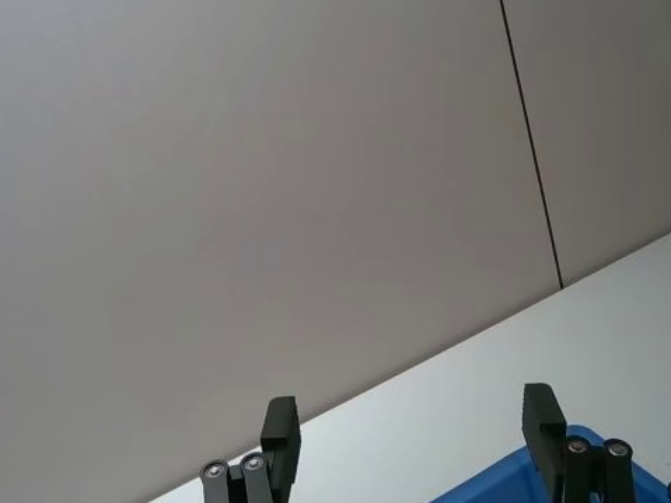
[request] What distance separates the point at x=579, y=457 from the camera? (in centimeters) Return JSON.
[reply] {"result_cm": 15.1}
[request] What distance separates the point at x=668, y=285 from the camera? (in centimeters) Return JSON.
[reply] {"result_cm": 60.4}
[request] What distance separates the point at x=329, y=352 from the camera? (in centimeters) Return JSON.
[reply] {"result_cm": 57.9}
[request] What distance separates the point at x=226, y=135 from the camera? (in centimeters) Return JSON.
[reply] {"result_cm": 50.0}
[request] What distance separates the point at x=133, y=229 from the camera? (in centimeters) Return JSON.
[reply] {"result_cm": 48.9}
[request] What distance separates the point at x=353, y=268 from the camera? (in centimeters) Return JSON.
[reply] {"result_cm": 56.8}
